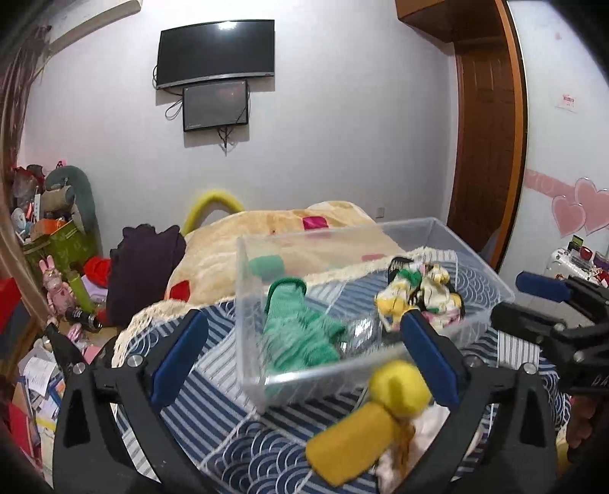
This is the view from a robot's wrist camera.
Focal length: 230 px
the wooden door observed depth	1367 mm.
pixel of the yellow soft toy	(380,410)
